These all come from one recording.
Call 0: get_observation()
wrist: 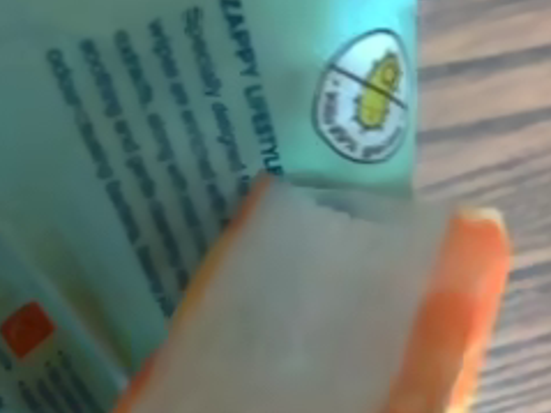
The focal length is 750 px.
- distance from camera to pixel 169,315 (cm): 8.2
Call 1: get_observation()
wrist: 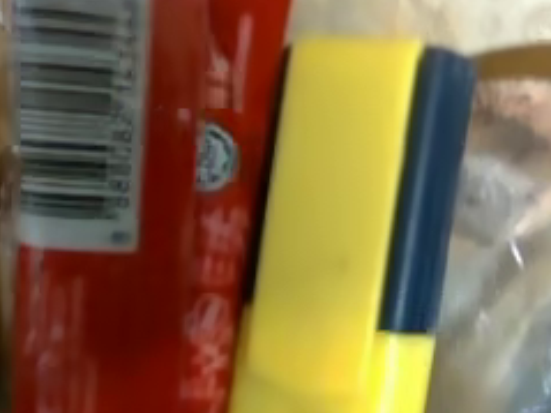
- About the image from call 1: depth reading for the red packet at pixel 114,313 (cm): 8.9
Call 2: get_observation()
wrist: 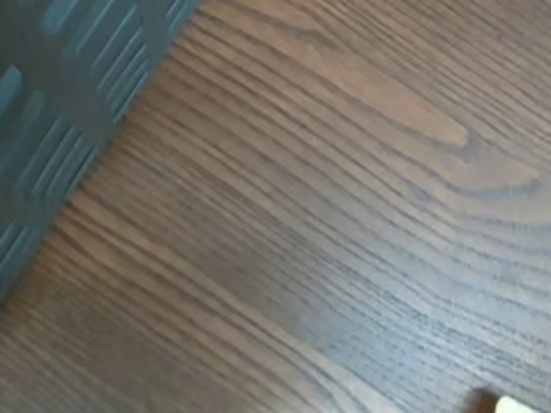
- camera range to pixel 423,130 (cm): 35.1
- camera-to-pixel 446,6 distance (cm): 35.7
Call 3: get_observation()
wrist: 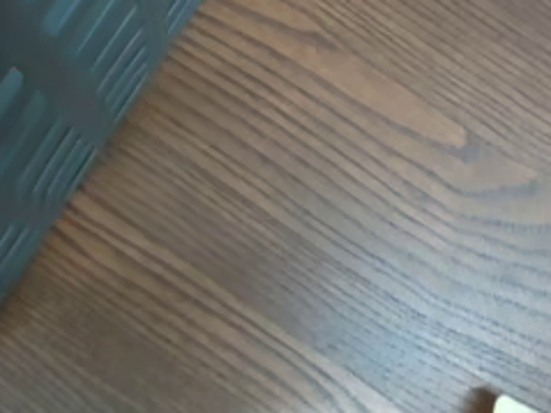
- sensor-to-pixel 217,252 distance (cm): 34.2
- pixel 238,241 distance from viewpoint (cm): 34.3
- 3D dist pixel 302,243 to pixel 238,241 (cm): 3.0
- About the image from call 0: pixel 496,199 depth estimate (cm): 11.8
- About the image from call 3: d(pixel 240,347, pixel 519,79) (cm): 17.9
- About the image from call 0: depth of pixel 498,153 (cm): 11.4
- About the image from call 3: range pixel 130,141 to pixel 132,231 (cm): 4.1
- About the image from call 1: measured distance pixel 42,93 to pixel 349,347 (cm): 4.5
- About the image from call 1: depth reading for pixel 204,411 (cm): 9.0
